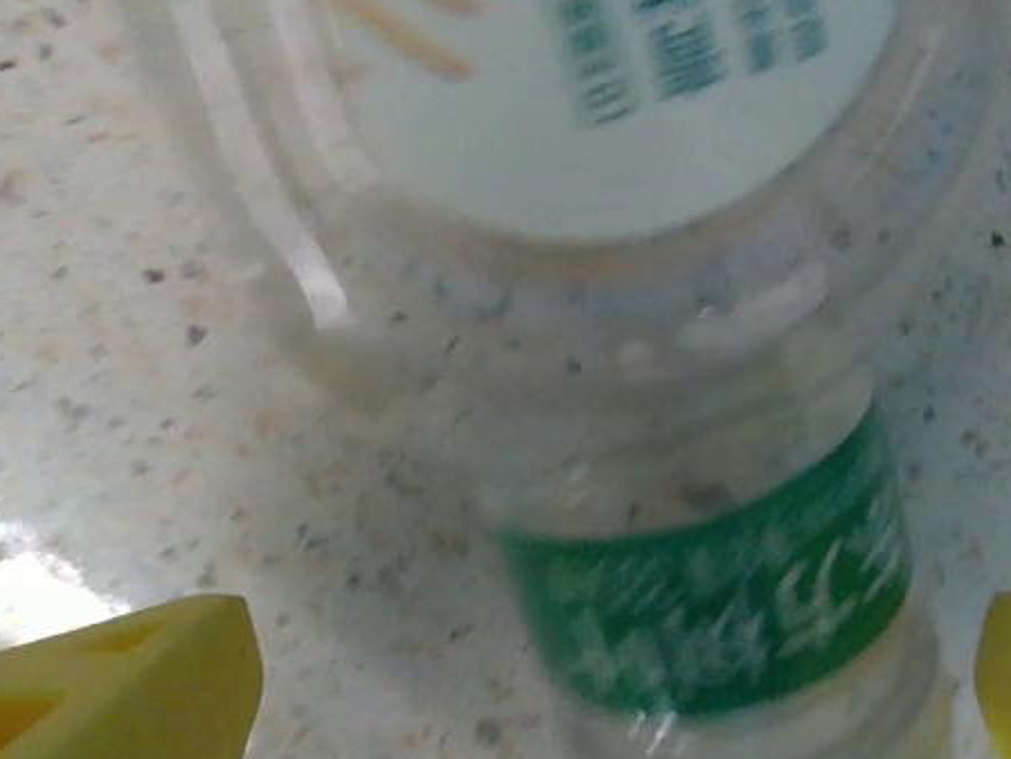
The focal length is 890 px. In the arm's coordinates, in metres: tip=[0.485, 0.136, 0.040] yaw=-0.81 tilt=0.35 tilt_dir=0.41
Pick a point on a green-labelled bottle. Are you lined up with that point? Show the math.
Green-labelled bottle: pixel (712, 604)
Going straight down, the gripper lands at: (615, 636)
Gap right in the picture ≈ 0.004 m
Gap up in the picture ≈ 0.016 m
Picture right, in the arm's axes = (cos(yaw), sin(yaw)) = (cos(-0.81), sin(-0.81)) = (0.689, -0.724)
Picture up, in the arm's axes = (-sin(yaw), cos(yaw)) = (0.724, 0.689)
Move = gap right × picture right + gap up × picture up = 0.004 × (0.689, -0.724) + 0.016 × (0.724, 0.689) = (0.014, 0.008) m
Target = tip + move = (0.485, 0.136) + (0.014, 0.008) = (0.499, 0.144) m
Distance to move = √(0.014² + 0.008²) = 0.016 m
Lined up (within 0.02 m)? 0.016 < 0.02, so yes
